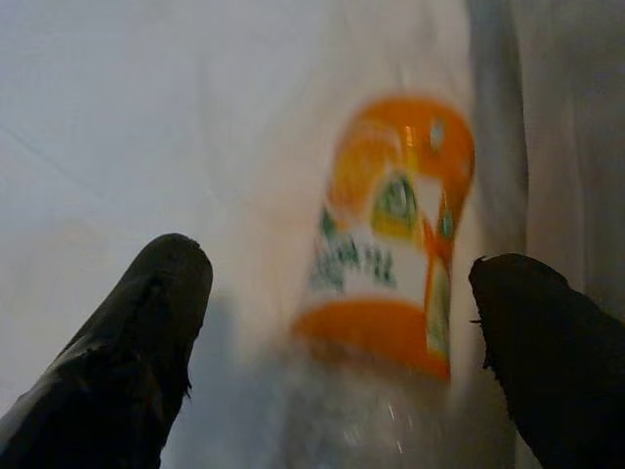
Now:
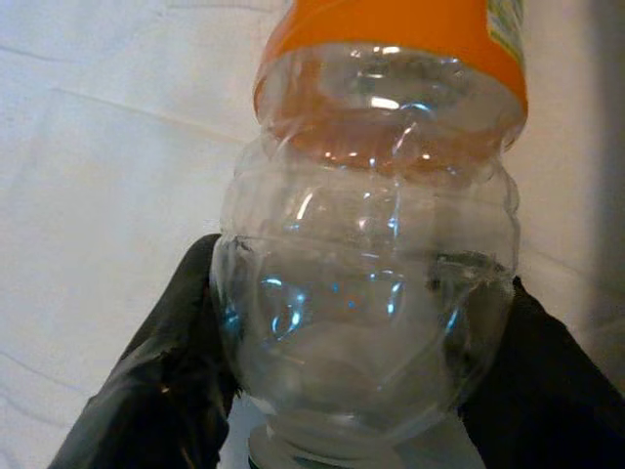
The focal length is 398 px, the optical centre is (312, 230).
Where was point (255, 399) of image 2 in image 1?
out of view
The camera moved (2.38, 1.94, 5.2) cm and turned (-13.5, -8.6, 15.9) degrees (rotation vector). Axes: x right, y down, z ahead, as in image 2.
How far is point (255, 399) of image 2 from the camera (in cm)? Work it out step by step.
In image 1: out of view, so can't triangulate
Estimated depth ≈ 7.0 cm
